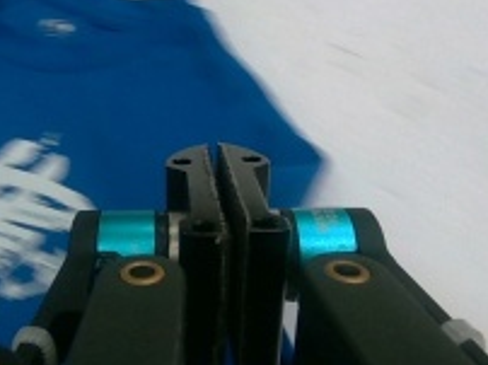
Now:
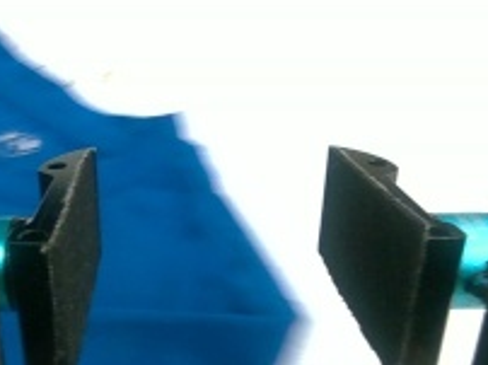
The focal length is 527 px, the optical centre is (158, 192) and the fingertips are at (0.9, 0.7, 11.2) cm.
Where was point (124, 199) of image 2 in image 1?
[146, 60]
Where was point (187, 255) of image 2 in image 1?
[200, 91]
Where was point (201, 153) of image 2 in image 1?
[208, 16]
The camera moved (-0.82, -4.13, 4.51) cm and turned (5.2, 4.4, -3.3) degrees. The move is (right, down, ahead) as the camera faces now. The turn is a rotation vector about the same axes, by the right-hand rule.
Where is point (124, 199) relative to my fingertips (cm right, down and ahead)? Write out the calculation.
Same point in image 1: (146, 60)
Lens distortion: small
With the camera's turn undone = (146, 60) rotated by (-5.2, -4.4, 3.3) degrees = (112, 108)
Shift in y = 108 - 199 = -91 px
Pixels from centre = 108 - 192 = -84 px
Depth = (focal length * move down - pixels from centre * move ahead) / shift = (527 * (-4.13) - (-84) * 4.51) / (-91) = (-2176.51 - (-378.84)) / (-91) = -1797.67 / (-91) = 19.8 cm
Right of the camera = (x - centre x) * depth / focal length = (124 - 158) * 19.8 / 527 = -1.3 cm
Down from the camera = (y - centre y) * depth / focal length = (199 - 192) * 19.8 / 527 = 0.3 cm
Offset = (right, down, depth) - fingertips = (-1.3, 0.3, 19.8) - (0.9, 0.7, 11.2) = (-2.2, -0.4, 8.6) cm
Between the fingers? no
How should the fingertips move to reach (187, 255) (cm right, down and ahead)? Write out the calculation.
Same point in image 1: (200, 91)
Lens distortion: small
With the camera's turn undone = (200, 91) rotated by (-5.2, -4.4, 3.3) degrees = (163, 142)
Shift in y = 142 - 255 = -113 px
Pixels from centre = 142 - 192 = -50 px
Depth = (focal length * move down - pixels from centre * move ahead) / shift = (527 * (-4.13) - (-50) * 4.51) / (-113) = (-2176.51 - (-225.5)) / (-113) = -1951.01 / (-113) = 17.3 cm
Right of the camera = (x - centre x) * depth / focal length = (187 - 158) * 17.3 / 527 = 1.0 cm
Down from the camera = (y - centre y) * depth / focal length = (255 - 192) * 17.3 / 527 = 2.1 cm
Offset = (right, down, depth) - fingertips = (1.0, 2.1, 17.3) - (0.9, 0.7, 11.2) = (0.1, 1.4, 6.1) cm
Between the fingers? no
